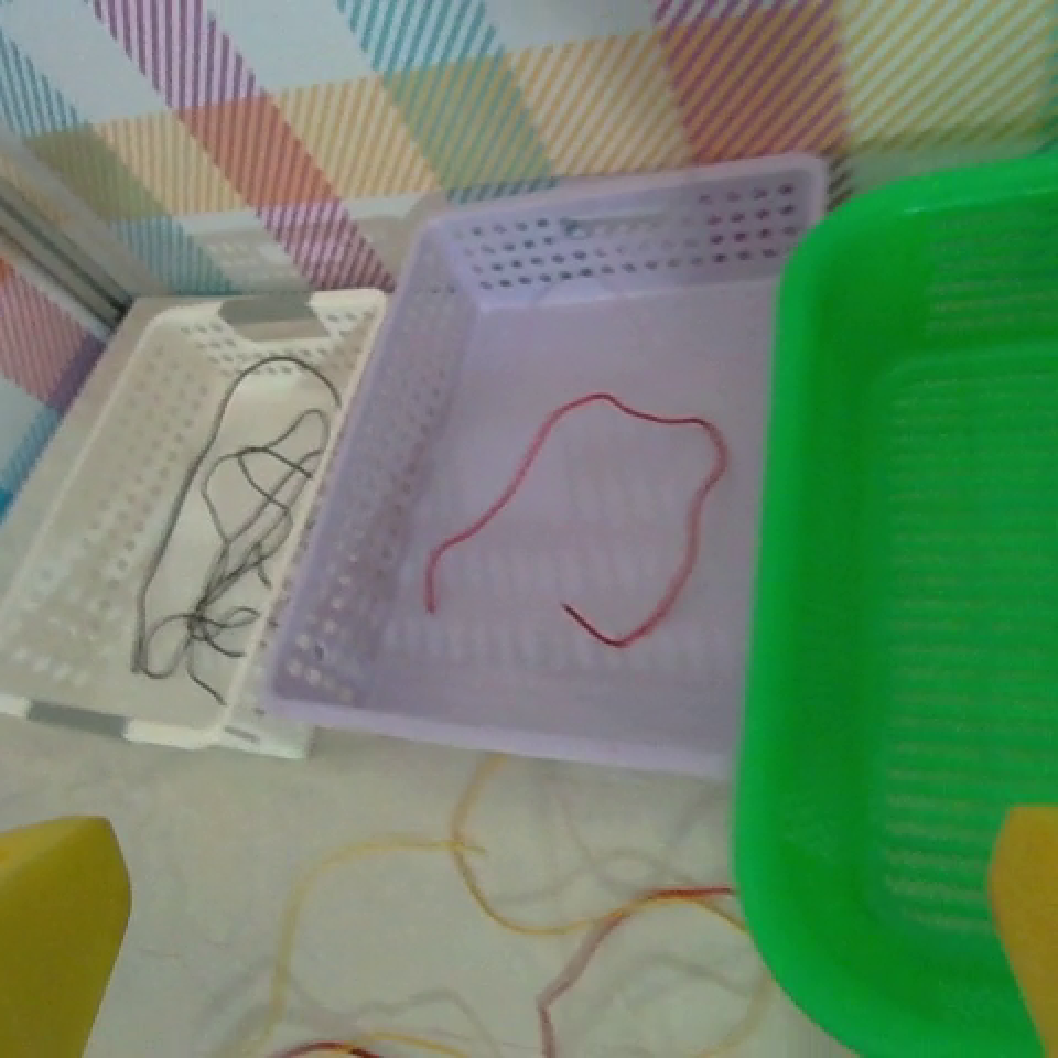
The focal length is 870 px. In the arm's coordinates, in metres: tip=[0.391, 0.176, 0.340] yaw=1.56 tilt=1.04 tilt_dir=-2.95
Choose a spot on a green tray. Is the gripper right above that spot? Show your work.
Green tray: pixel (794, 662)
Spot straight below the gripper: (788, 991)
Offset right in the image ~ 0.018 m
Offset up in the image ~ 0.116 m
Image right, in the arm's axes = (cos(yaw), sin(yaw)) = (cos(1.56), sin(1.56)) = (0.011, 1.000)
Image up, in the arm's axes = (-sin(yaw), cos(yaw)) = (-1.000, 0.011)
Move = offset right * image right + offset up * image up = 0.018 * (0.011, 1.000) + 0.116 * (-1.000, 0.011) = (-0.116, 0.019) m
Target = tip + move = (0.391, 0.176) + (-0.116, 0.019) = (0.275, 0.195) m
Distance to move = sqrt((-0.116)**2 + 0.019**2) = 0.118 m
Lined up (within 0.02 m)? 0.118 >= 0.02, so no
